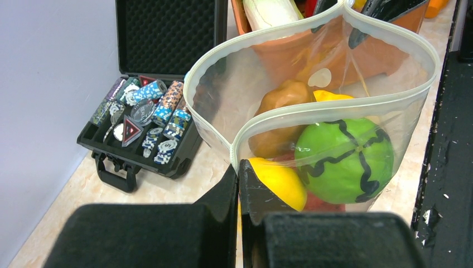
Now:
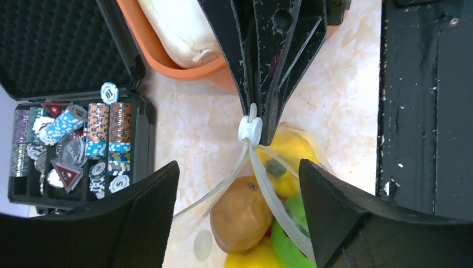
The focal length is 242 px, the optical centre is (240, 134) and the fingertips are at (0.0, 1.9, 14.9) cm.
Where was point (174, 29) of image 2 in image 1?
[266, 18]
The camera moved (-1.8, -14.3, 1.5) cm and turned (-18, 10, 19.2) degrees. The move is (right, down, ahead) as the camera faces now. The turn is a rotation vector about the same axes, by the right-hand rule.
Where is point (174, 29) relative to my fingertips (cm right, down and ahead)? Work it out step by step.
Match in image 1: (266, 18)
Lens distortion: small
With the camera's turn undone = (266, 18) rotated by (18, -10, -19.2) degrees = (160, -93)
Shift in y = -93 - 29 = -122 px
Pixels from centre = -93 - 134 = -227 px
Depth = (focal length · move down - pixels from centre · move ahead) / shift = (242 · (-14.3) - (-227) · 1.5) / (-122) = (-3460.6 - (-340.5)) / (-122) = -3120.1 / (-122) = 25.6 cm
Right of the camera = (x - centre x) · depth / focal length = (174 - 240) · 25.6 / 242 = -7.0 cm
Down from the camera = (y - centre y) · depth / focal length = (29 - 134) · 25.6 / 242 = -11.1 cm
From the fingertips = (right, down, depth) - fingertips = (-7.0, -11.1, 25.6) - (0.0, 1.9, 14.9) = (-7.0, -13.0, 10.7) cm
Would closing now pinch that exact spot? no
